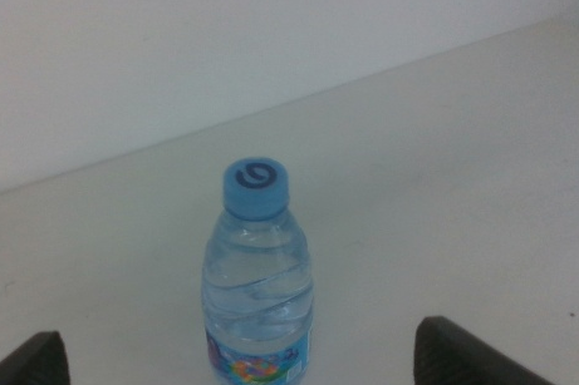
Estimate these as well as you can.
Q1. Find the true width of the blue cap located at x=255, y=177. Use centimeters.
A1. About 3.1 cm, judging by the image.

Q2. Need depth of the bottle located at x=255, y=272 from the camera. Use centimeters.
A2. Around 29.8 cm.

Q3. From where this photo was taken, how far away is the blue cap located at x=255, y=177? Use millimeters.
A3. It's about 275 mm away.

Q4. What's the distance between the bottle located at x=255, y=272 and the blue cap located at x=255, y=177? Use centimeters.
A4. approx 5.4 cm

